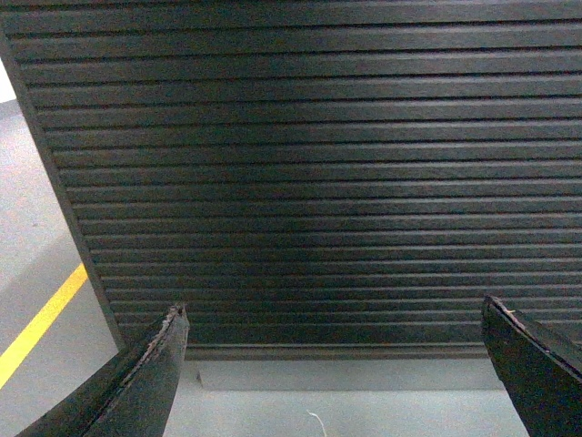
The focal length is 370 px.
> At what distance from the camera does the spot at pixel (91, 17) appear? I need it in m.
Somewhere near 0.339 m.
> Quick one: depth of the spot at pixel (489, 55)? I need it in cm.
Around 34.8 cm.
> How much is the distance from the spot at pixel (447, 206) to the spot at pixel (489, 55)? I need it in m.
About 0.162 m.
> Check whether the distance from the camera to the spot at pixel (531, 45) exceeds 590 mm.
No
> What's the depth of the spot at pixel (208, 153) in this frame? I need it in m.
It's 0.401 m away.
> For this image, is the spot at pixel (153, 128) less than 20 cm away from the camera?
No
